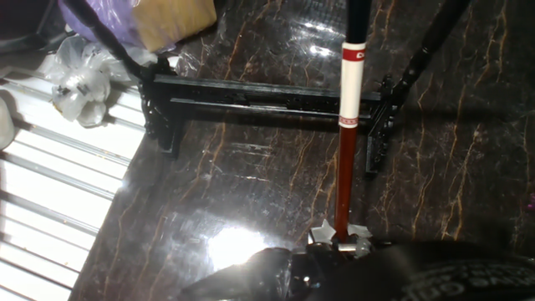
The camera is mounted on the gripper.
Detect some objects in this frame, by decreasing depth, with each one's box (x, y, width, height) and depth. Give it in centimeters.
1. white slatted panel: [0, 74, 145, 227]; 47.2 cm
2. brown cardboard box: [132, 0, 85, 52]; 45.5 cm
3. clear plastic bag: [59, 0, 158, 52]; 45.4 cm
4. clear plastic bag: [47, 36, 110, 90]; 44.2 cm
5. black metal frame: [65, 0, 406, 176]; 40.3 cm

